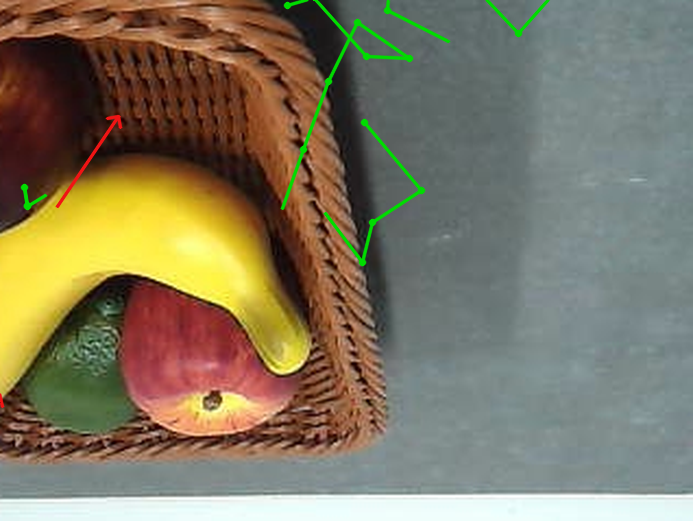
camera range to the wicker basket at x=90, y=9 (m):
0.212
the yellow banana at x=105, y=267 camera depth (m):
0.327
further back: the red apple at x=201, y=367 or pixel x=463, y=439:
pixel x=463, y=439
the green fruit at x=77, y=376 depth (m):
0.395
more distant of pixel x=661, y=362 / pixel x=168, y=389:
pixel x=661, y=362
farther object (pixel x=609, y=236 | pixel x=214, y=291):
pixel x=609, y=236
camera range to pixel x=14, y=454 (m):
0.461
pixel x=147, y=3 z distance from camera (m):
0.209
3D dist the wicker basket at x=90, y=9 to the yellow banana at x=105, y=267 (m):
0.130
